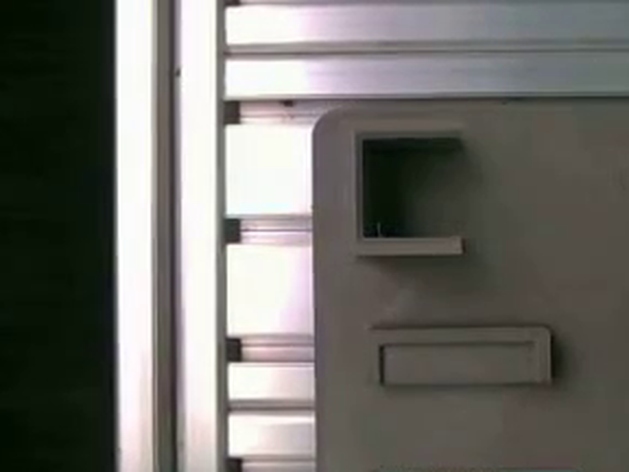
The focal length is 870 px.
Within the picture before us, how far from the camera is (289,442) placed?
0.296 meters

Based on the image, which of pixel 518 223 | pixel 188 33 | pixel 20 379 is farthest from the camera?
pixel 20 379

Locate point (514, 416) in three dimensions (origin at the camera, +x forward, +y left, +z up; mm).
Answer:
(278, -65, -59)

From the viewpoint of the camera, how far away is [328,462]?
0.940ft

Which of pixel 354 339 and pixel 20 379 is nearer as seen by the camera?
pixel 354 339

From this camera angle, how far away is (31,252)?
120.9cm

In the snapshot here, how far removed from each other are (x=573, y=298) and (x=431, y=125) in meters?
0.078

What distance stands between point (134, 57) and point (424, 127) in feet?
0.363

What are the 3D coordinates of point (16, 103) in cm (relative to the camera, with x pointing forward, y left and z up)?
(121.2, 39.4, 17.8)

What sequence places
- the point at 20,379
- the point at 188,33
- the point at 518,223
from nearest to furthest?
1. the point at 518,223
2. the point at 188,33
3. the point at 20,379

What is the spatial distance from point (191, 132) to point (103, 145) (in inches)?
36.62

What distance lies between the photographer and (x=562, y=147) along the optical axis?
0.276 m

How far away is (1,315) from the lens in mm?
1214

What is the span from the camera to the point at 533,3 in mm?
285

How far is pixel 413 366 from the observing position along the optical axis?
0.273 metres

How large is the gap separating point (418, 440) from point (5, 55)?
107.8 centimetres

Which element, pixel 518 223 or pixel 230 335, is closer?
pixel 518 223

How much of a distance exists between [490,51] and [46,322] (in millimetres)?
1021

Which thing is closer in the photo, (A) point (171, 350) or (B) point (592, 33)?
(B) point (592, 33)

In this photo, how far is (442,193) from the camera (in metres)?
0.282

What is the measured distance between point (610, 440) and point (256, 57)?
0.173 meters

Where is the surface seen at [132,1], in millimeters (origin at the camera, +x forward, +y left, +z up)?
(301, 61, 80)

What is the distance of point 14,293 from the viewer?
1.212m
